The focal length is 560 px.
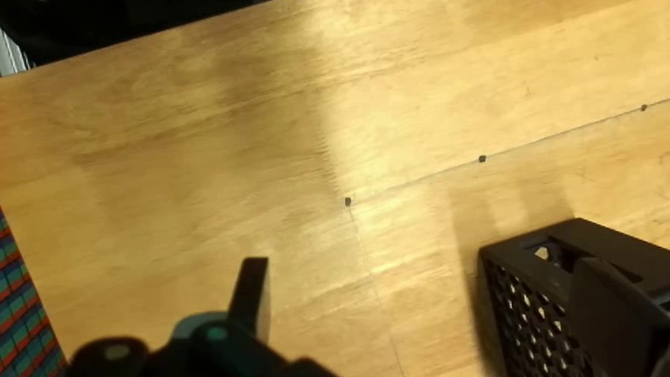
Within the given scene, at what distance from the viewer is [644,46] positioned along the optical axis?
414 millimetres

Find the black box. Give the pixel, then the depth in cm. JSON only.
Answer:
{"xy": [612, 234], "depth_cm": 38.9}

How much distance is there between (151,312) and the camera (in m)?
0.387

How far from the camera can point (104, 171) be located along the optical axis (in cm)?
36.8

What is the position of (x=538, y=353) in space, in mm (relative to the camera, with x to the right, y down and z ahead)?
(130, 106, 361)

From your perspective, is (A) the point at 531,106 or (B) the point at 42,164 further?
(A) the point at 531,106

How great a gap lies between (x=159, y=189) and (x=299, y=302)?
126 mm

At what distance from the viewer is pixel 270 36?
0.374m

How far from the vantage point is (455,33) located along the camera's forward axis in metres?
0.393

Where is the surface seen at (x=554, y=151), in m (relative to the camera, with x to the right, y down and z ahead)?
(0.159, -0.026, 0.413)

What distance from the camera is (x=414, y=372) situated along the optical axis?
0.420m

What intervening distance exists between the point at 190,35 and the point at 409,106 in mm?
155

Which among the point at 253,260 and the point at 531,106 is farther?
the point at 531,106

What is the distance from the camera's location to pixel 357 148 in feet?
1.288

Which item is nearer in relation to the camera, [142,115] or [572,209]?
[142,115]

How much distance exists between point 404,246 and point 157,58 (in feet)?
0.699

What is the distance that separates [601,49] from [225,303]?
0.324 m

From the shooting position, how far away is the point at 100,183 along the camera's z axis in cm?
36.9
